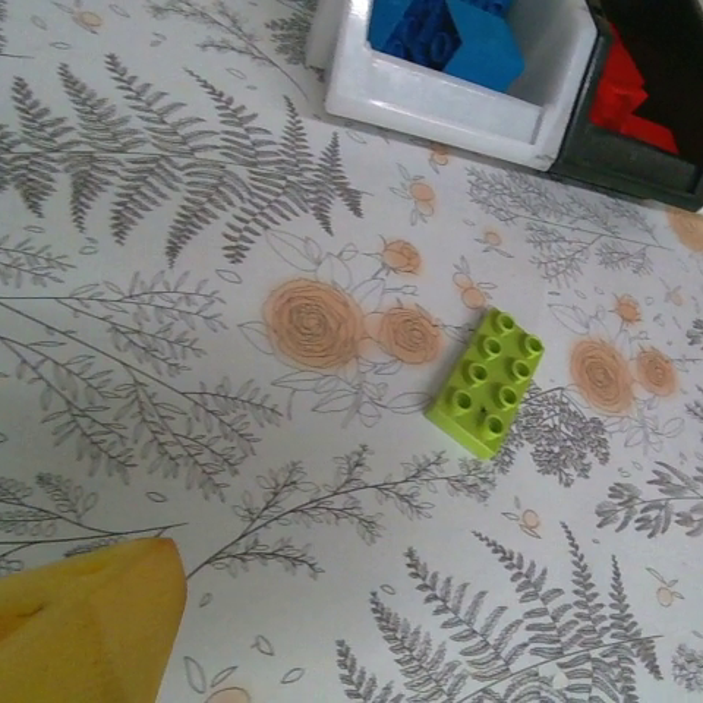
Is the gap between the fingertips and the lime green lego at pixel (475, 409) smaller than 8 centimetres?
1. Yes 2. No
2
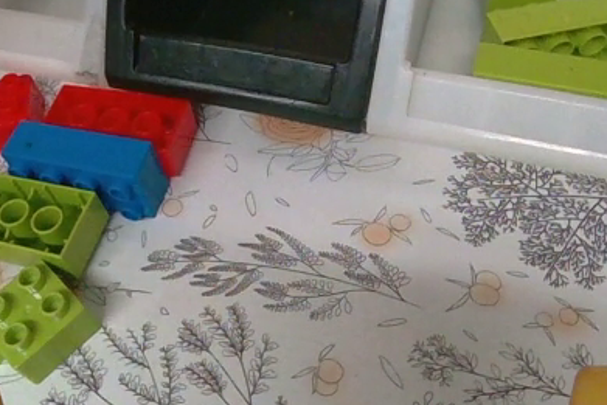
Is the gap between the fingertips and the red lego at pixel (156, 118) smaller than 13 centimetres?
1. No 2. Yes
1
